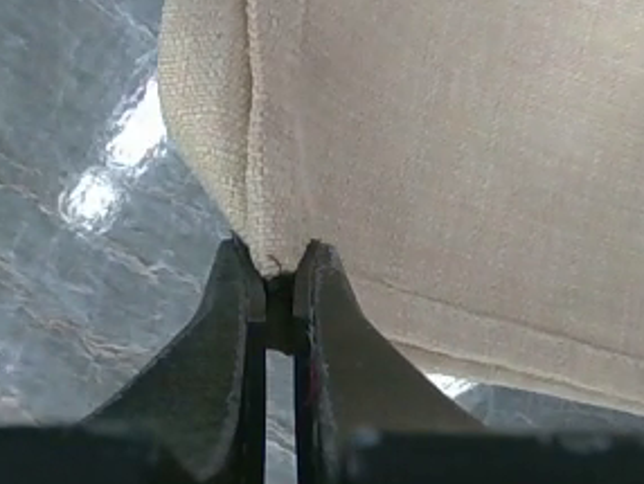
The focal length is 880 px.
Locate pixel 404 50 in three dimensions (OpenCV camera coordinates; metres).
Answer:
(0.020, -0.047, 0.215)

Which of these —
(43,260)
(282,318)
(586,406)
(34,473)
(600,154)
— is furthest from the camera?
(43,260)

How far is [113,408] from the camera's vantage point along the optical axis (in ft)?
0.277

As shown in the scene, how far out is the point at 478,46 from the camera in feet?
0.678

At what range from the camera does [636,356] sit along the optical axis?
21.6 centimetres

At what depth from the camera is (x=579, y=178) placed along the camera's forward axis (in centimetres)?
20.7

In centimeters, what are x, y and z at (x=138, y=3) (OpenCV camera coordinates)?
(-4.9, -6.4, 23.1)

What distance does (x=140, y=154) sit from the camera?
24.2 cm

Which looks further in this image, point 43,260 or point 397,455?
point 43,260

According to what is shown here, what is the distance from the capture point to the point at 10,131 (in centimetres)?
24.8

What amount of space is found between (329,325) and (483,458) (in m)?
0.071

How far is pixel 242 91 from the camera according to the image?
13.5 cm

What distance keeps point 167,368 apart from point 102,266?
0.165 metres

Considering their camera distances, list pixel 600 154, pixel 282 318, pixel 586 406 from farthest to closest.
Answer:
1. pixel 586 406
2. pixel 600 154
3. pixel 282 318

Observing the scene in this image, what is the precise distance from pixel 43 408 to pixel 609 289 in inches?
6.53

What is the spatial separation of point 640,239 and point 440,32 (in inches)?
2.65

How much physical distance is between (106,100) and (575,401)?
0.146 metres

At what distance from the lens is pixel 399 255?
23.2 centimetres

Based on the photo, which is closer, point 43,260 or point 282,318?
point 282,318

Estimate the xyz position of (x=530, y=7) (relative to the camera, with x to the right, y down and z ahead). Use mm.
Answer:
(48, -54, 199)

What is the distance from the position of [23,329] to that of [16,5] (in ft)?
0.312

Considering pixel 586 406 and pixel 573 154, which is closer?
pixel 573 154

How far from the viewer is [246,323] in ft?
0.353
